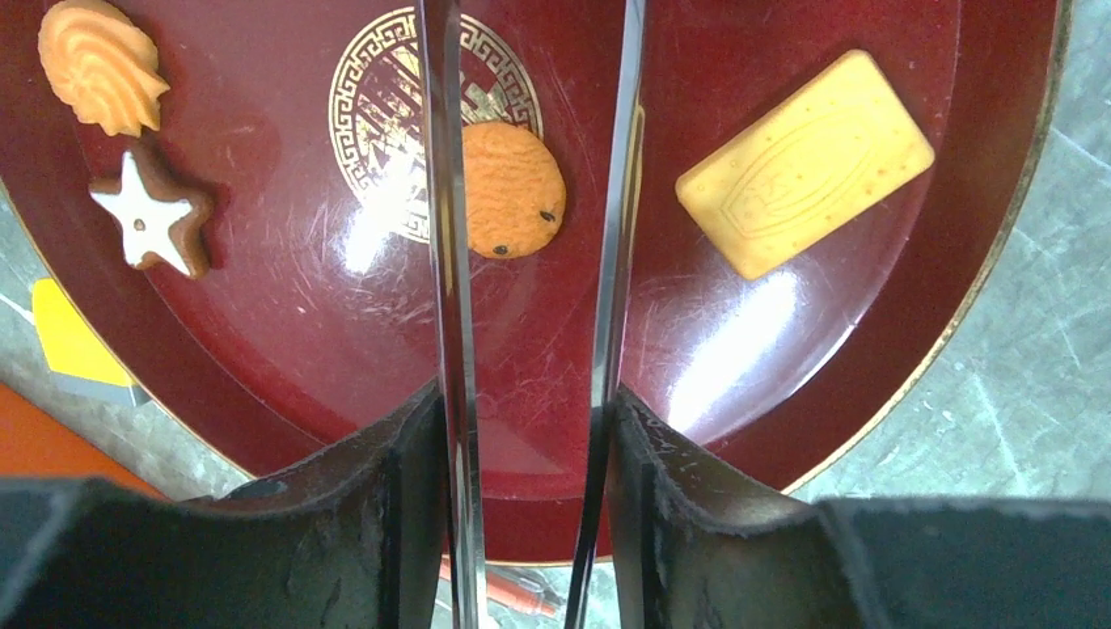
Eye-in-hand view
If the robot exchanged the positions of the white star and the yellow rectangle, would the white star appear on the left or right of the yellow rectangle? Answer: Right
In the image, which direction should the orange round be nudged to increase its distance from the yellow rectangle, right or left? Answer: Left
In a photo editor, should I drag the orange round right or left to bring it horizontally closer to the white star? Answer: Left
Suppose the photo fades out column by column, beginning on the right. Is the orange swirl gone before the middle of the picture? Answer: No
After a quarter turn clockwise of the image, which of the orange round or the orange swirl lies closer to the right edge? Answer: The orange swirl
